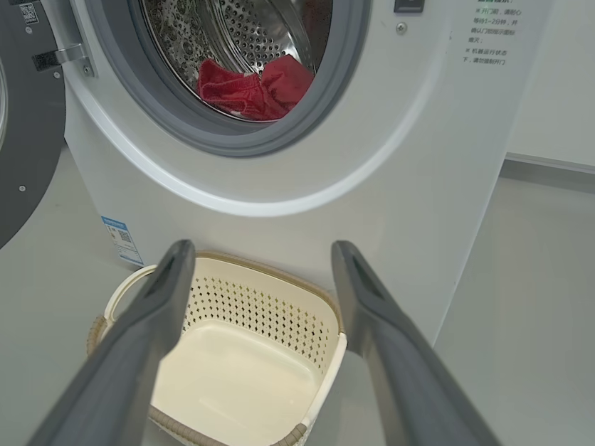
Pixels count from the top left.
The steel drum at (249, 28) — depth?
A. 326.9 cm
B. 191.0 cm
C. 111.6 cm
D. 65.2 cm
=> D
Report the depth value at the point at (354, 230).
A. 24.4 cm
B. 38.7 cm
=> B
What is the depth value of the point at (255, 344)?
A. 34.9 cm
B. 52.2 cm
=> B
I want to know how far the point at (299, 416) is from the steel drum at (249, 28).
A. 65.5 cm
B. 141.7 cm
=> A
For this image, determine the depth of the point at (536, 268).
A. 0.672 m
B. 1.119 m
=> A
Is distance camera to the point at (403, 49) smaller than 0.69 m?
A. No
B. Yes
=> B
